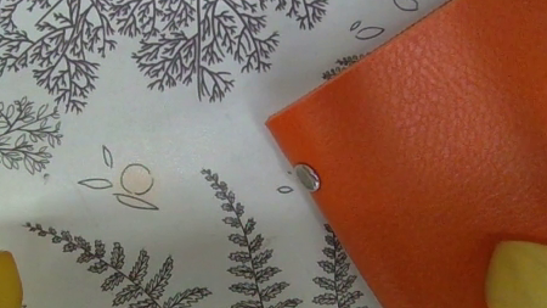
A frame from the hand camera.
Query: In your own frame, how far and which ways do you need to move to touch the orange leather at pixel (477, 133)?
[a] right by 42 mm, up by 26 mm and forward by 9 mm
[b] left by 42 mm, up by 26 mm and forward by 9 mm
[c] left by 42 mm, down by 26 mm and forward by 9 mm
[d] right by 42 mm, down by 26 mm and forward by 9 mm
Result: a
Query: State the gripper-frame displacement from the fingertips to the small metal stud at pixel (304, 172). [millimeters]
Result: right by 10 mm, up by 16 mm and forward by 10 mm
